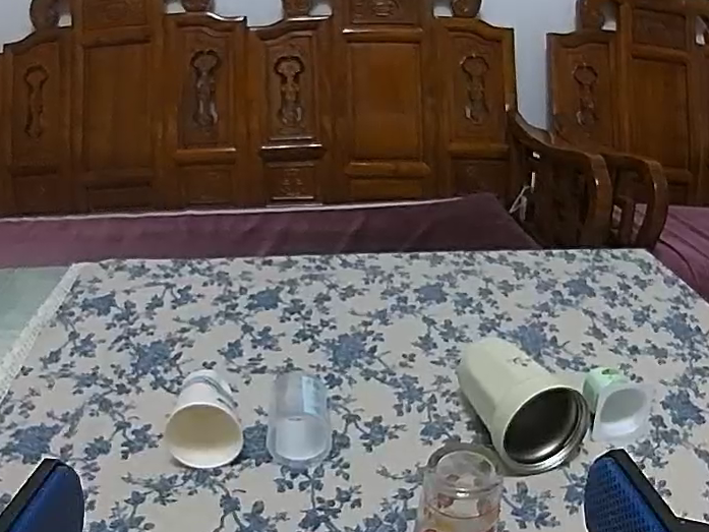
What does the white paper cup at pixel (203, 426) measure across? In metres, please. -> 0.064 m
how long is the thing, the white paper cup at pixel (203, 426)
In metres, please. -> 0.095 m
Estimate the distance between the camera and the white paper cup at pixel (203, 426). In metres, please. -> 0.543 m
